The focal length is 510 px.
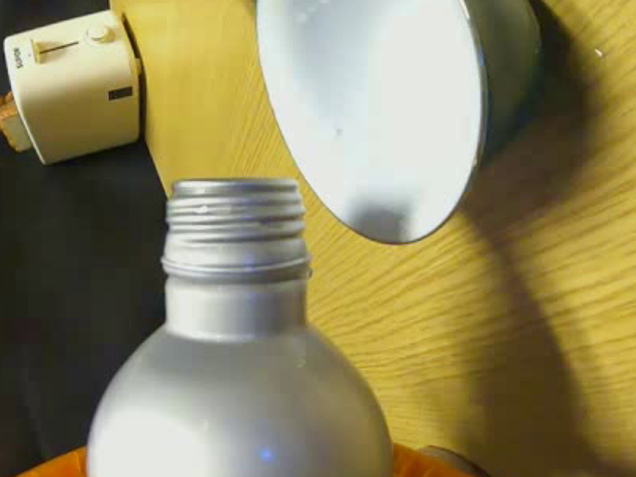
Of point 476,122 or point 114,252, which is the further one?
point 114,252

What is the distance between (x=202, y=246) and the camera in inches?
2.99

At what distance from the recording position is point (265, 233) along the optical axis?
3.05 inches

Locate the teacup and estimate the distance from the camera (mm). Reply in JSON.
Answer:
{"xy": [392, 63], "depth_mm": 109}

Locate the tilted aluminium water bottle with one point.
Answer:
[240,457]

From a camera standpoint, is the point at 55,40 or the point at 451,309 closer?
the point at 451,309

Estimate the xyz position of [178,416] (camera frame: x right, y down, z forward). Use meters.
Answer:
(-0.020, 0.030, 0.069)

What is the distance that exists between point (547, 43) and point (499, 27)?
35 mm

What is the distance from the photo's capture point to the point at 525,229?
0.133 meters

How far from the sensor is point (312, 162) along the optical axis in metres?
0.128

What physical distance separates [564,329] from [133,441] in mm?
115

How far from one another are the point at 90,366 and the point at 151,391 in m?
0.517

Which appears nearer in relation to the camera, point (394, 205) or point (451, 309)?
point (394, 205)

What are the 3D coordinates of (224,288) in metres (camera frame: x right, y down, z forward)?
(-0.014, 0.009, 0.076)

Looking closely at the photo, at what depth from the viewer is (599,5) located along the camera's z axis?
8.2 cm

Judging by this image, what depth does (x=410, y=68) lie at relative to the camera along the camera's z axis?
105 mm

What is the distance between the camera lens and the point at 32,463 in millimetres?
420

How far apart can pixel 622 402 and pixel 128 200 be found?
652 mm

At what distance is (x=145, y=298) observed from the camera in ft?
1.946
